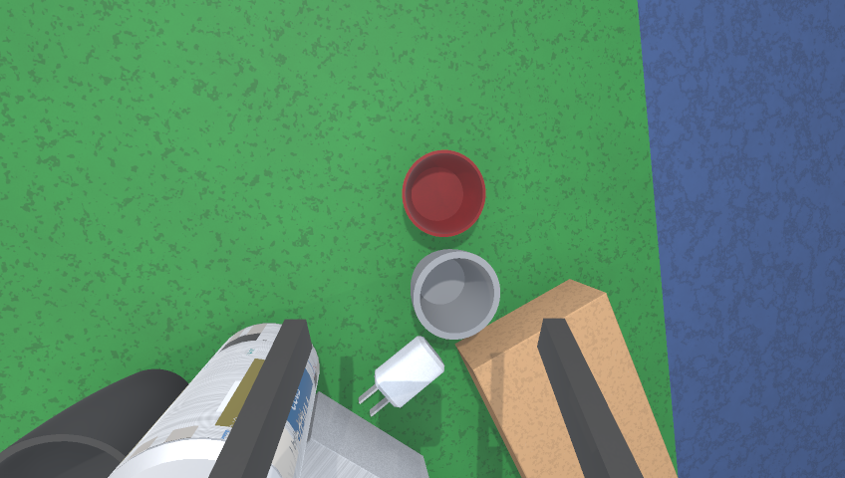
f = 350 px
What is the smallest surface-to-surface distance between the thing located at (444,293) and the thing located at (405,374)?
1.7 centimetres
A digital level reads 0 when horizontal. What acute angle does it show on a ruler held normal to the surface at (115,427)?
1°
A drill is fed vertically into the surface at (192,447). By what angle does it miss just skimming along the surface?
45°
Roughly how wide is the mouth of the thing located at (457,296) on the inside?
4.7 centimetres
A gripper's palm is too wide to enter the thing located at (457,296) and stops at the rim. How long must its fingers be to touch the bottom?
4.0 centimetres
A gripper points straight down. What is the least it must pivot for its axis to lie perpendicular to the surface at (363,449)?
90°
